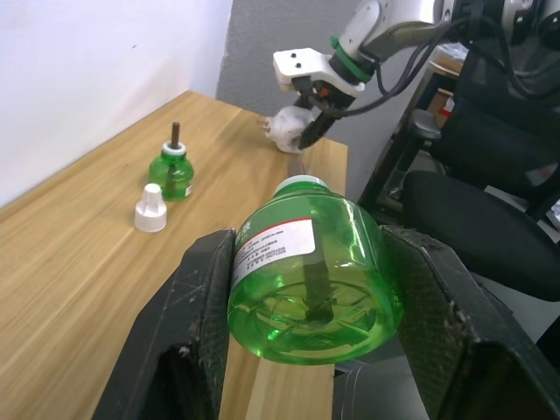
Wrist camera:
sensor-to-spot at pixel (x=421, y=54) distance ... 16.3 inches
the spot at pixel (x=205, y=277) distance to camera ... 2.7 inches
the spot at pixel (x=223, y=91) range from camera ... 30.5 inches
